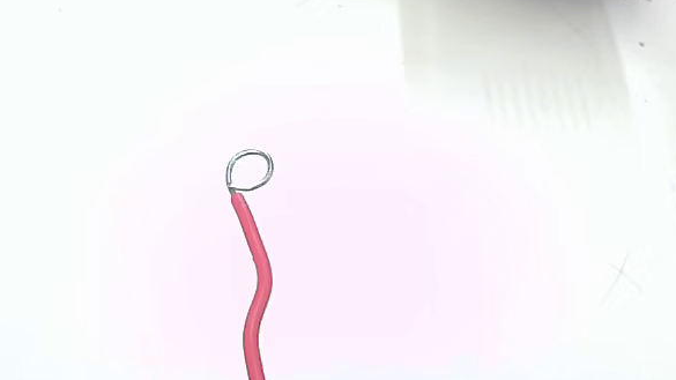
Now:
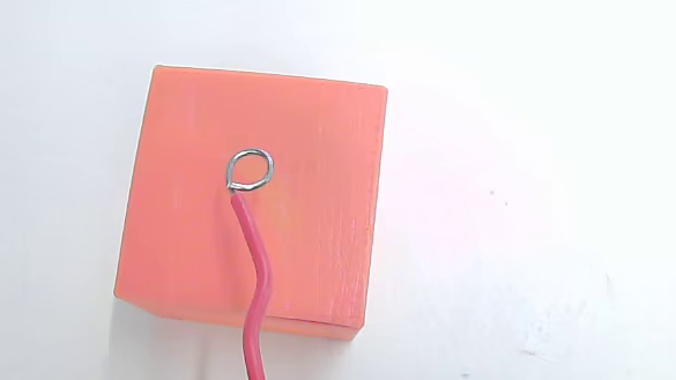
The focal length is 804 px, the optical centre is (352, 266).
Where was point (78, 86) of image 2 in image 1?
out of view
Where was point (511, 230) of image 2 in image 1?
out of view
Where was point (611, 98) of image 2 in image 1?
[18, 155]
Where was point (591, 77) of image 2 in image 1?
[5, 144]
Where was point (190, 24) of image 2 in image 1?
out of view
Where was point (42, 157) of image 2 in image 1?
out of view
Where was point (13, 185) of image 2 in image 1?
out of view
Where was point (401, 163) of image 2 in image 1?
out of view
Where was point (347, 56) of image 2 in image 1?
out of view
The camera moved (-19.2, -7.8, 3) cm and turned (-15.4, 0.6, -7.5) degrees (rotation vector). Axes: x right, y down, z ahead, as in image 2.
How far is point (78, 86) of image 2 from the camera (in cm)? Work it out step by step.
Match in image 1: out of view, so can't triangulate
Depth by eye ≈ 20.7 cm
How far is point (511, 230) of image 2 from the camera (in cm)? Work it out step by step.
Match in image 1: out of view, so can't triangulate
Depth by eye ≈ 20.8 cm
